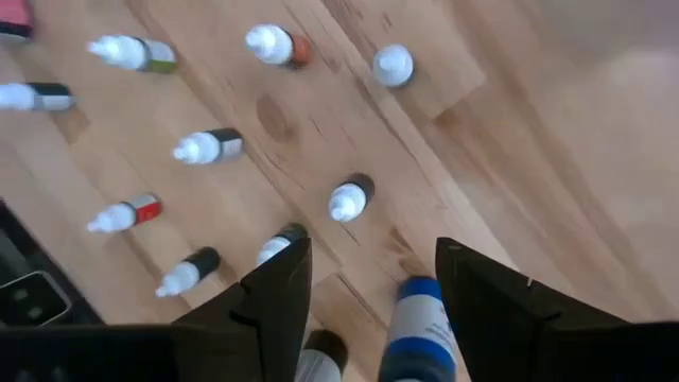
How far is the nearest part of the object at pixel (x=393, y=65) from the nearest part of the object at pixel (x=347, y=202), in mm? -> Around 53 millimetres.
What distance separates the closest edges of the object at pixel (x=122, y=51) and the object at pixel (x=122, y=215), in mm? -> Around 87 millimetres.
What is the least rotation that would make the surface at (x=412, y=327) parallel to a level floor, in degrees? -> Around 88°.
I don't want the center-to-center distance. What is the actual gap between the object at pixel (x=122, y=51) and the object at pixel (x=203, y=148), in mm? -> Around 48 millimetres.
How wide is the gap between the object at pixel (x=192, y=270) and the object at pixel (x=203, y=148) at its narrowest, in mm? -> Around 75 millimetres.
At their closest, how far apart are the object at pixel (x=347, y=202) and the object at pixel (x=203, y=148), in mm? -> Around 70 millimetres.
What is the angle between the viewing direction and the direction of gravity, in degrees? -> Around 22°.
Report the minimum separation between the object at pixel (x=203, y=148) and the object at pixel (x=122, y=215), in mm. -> Around 76 millimetres.
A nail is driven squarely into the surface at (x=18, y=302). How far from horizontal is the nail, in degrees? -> Around 11°.
